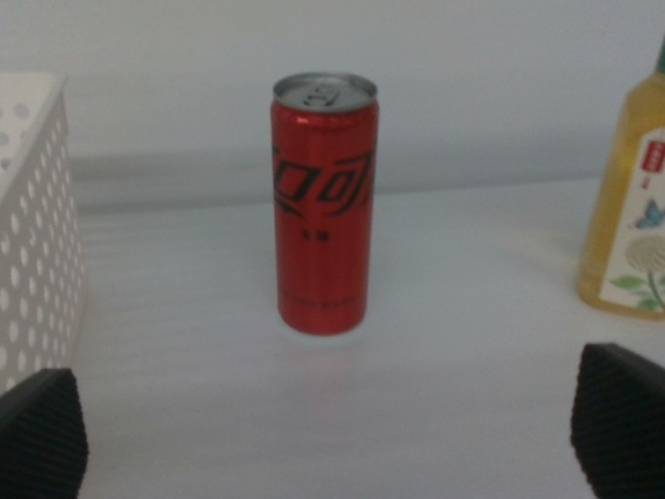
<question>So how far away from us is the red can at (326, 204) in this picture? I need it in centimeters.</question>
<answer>32.3 centimeters</answer>
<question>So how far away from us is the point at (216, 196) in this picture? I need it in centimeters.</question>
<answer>55.8 centimeters</answer>
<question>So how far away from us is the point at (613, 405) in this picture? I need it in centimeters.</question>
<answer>10.6 centimeters</answer>
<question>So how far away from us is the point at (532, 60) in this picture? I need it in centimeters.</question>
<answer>55.1 centimeters</answer>
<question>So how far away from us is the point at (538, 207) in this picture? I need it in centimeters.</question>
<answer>52.0 centimeters</answer>
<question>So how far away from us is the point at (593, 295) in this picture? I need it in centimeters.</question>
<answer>40.2 centimeters</answer>
